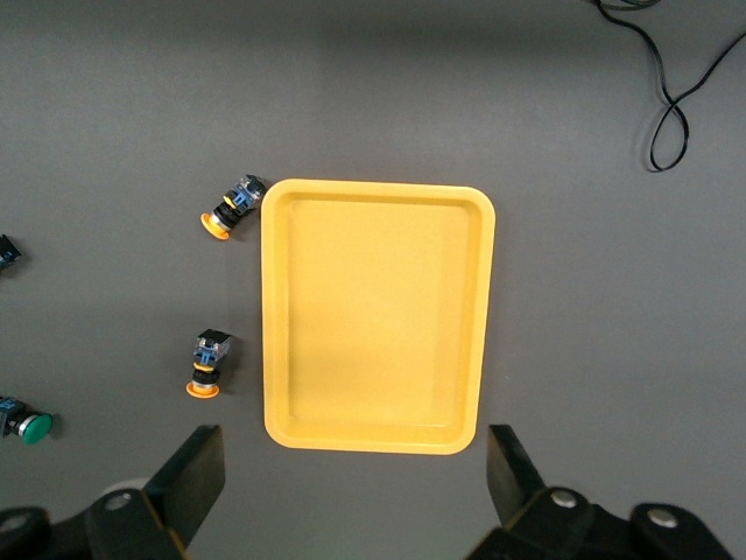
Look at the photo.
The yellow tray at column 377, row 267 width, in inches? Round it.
Approximately 10 in.

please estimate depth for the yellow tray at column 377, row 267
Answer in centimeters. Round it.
Roughly 55 cm from the viewpoint.

